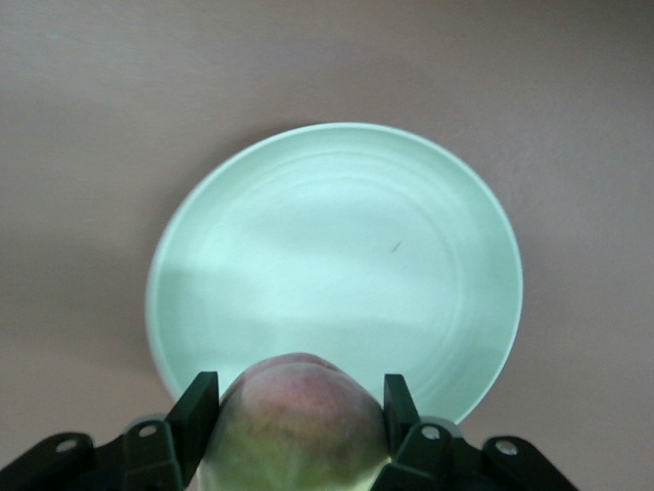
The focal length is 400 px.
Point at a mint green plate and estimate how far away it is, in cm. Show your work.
Pixel: (345, 242)
Endpoints: (157, 249), (521, 283)
Size in the image = √((521 − 157)² + (283 − 249)²) = 366 px
Real size ≈ 22.0 cm
Distance from the camera = focal length × real size ÷ size in the image = 400 × 22.0 ÷ 366 = 24.0 cm
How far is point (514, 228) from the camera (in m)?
0.266
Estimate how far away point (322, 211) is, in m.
0.240
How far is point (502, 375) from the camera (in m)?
0.294
